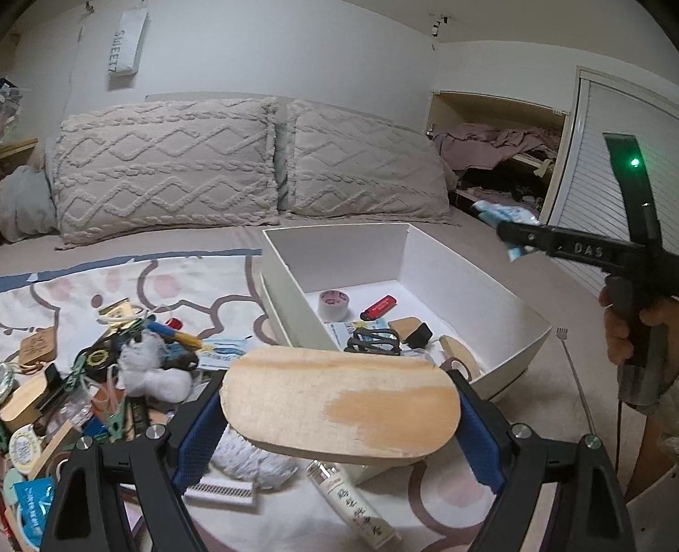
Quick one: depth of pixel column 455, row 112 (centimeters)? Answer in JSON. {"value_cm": 135.0}
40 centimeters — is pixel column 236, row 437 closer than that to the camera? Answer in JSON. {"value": true}
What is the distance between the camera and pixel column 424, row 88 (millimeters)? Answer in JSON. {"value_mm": 1233}
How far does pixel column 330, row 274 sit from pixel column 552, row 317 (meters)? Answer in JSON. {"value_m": 0.540}
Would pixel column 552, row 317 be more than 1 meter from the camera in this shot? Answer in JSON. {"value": false}
